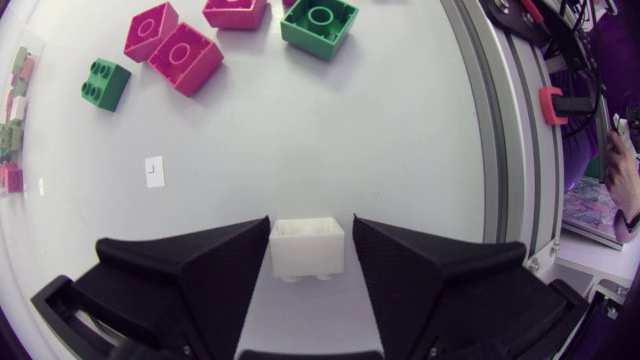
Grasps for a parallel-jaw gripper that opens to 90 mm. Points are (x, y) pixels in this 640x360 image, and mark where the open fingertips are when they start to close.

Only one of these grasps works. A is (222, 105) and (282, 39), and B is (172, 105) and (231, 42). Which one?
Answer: B

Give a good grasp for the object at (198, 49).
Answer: [[142, 92], [254, 47]]

